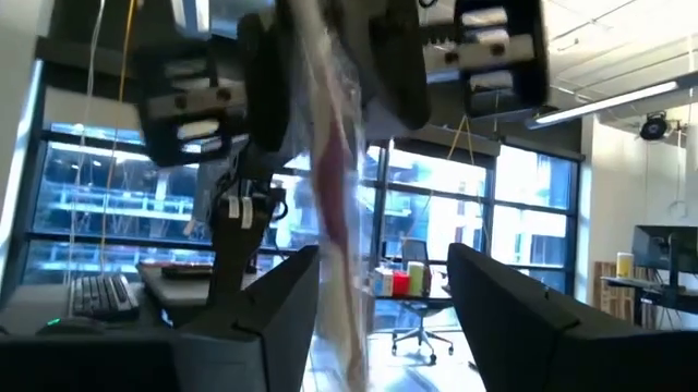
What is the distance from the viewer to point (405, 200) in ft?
13.658

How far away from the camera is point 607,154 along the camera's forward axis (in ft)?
16.168

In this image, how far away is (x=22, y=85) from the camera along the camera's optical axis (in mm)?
2542

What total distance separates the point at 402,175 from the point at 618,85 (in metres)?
2.565

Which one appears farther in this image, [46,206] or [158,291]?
[46,206]

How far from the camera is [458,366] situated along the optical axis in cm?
318.2

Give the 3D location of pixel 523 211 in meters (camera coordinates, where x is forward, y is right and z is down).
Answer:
(4.758, 2.267, 0.216)

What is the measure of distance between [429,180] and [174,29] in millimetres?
3058

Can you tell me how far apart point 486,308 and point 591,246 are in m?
5.704

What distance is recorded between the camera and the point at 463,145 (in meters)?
4.412

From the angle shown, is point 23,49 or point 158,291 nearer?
point 158,291

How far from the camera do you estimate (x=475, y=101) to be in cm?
16.9

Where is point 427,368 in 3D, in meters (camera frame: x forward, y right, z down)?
(3.053, 0.614, 1.503)

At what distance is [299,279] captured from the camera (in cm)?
7.9

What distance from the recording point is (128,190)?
3.095 meters

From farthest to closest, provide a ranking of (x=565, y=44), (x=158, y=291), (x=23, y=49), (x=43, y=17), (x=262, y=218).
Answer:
(x=565, y=44) > (x=43, y=17) > (x=23, y=49) > (x=158, y=291) > (x=262, y=218)

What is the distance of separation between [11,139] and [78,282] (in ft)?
7.004
